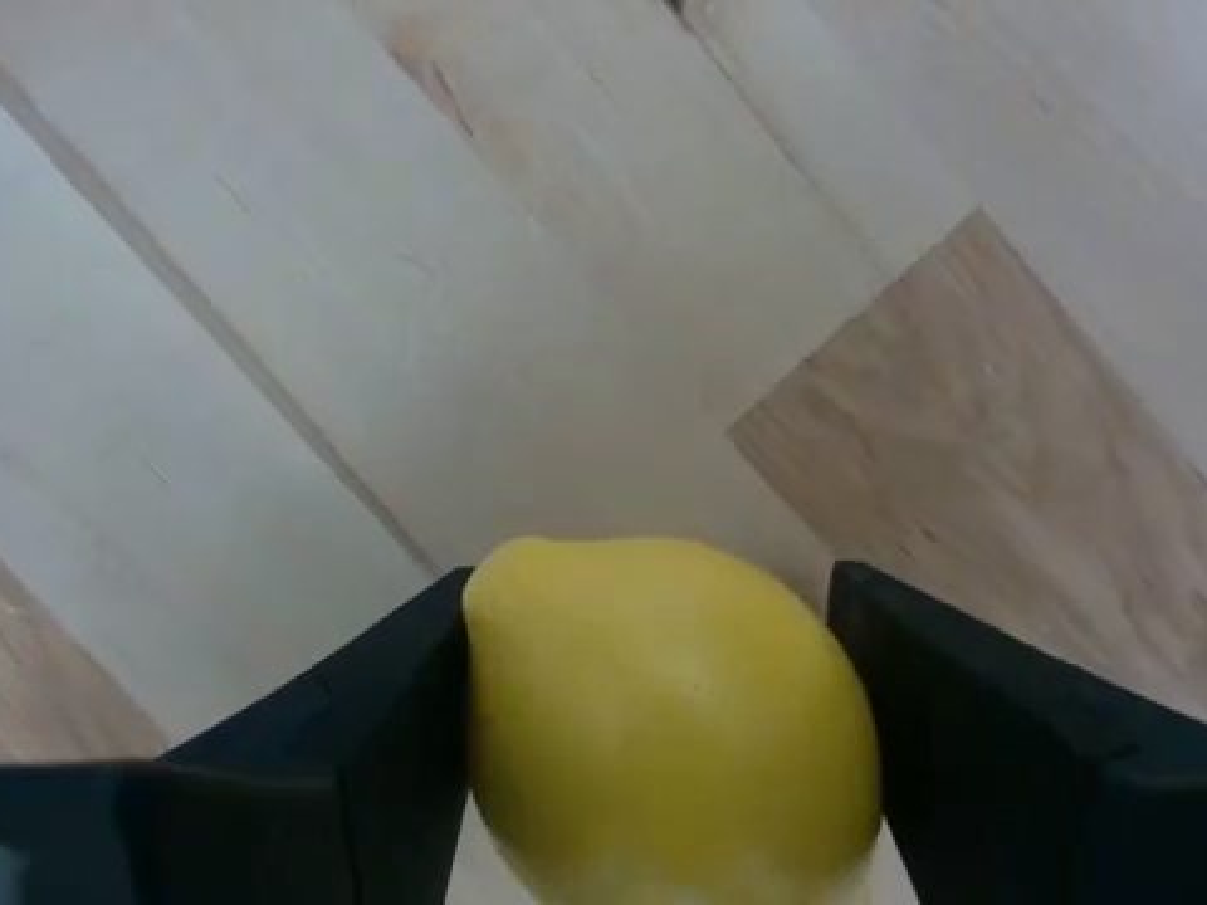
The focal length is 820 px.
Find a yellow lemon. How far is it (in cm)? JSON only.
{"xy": [677, 770], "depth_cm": 7.1}
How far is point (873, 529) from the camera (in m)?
0.112
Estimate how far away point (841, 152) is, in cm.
10.9
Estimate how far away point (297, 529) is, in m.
0.112
